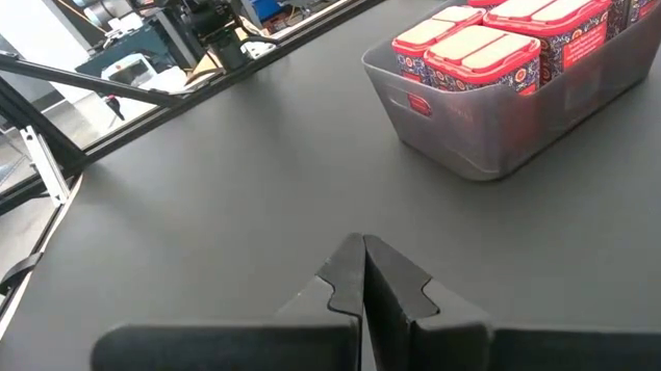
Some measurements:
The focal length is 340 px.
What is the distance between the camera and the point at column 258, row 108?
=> 51.7 cm
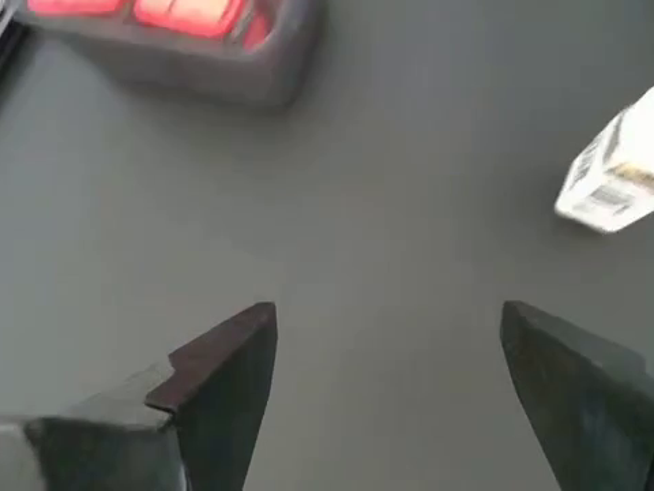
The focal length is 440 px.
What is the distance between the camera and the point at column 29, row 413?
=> 32.0 cm
